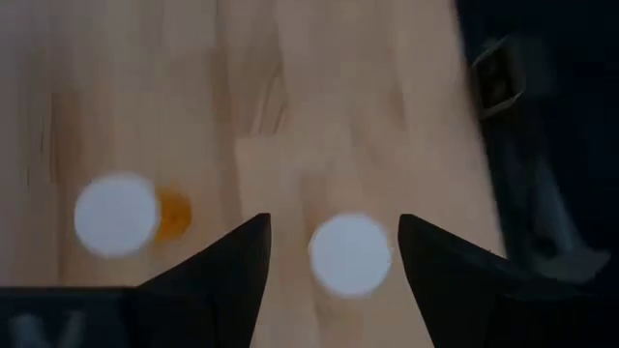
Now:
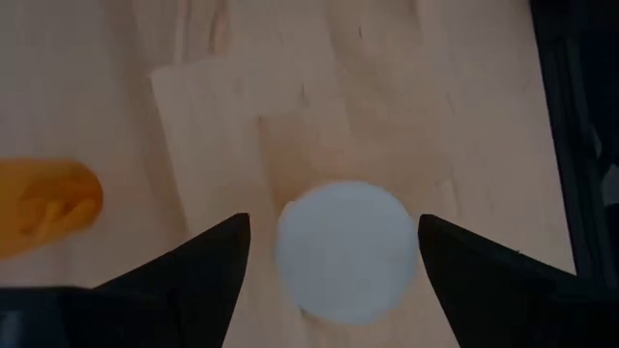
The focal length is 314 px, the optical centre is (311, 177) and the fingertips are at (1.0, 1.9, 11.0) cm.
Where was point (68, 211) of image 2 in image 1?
[174, 221]
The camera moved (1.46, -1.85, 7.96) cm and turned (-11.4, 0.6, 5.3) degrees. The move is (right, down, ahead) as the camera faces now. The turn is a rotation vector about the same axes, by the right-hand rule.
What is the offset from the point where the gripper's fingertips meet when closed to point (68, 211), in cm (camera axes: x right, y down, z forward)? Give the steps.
In image 1: (174, 221)
Lens distortion: small
With the camera's turn undone = (174, 221) rotated by (11.4, -0.6, -5.3) degrees = (173, 171)
Parallax in x = 173 - 68 = 105 px
Pixels from centre = 173 - 311 = -138 px
Depth = (focal length × move right - pixels from centre × move ahead) / parallax = (314 × 1.46 - (-138) × 7.96) / 105 = (458.44 - (-1098.48)) / 105 = 1556.92 / 105 = 14.8 cm
Right of the camera ≈ -11.6 cm
Down from the camera ≈ 1.6 cm
Offset = (right, down, depth) - fingertips = (-11.6, 1.6, 14.8) - (1.0, 1.9, 11.0) = (-12.6, -0.3, 3.8) cm
Would the fingertips close on that exact spot? no
